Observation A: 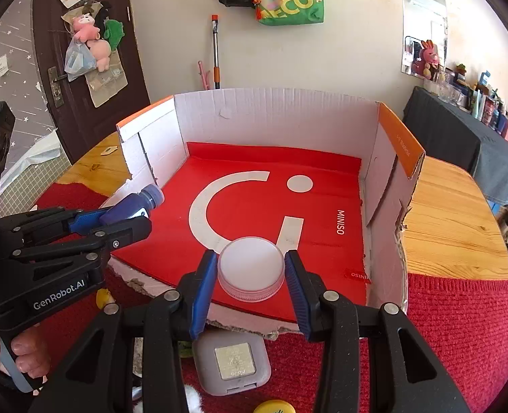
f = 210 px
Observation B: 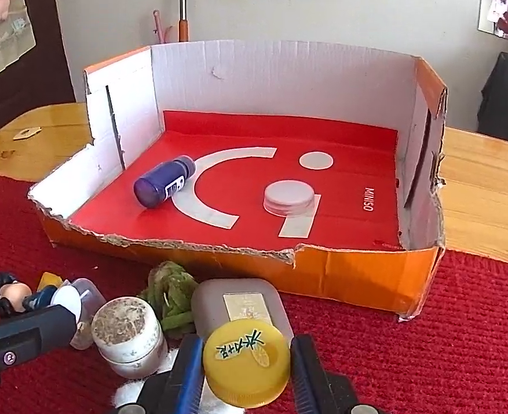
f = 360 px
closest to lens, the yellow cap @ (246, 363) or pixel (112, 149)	yellow cap @ (246, 363)
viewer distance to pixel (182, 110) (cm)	38.6
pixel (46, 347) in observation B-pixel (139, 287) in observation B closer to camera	pixel (46, 347) in observation B
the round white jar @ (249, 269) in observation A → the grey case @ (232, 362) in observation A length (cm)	6.3
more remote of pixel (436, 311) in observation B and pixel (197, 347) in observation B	pixel (436, 311) in observation B
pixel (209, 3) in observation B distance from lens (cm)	120.2
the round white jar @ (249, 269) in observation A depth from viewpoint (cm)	11.1
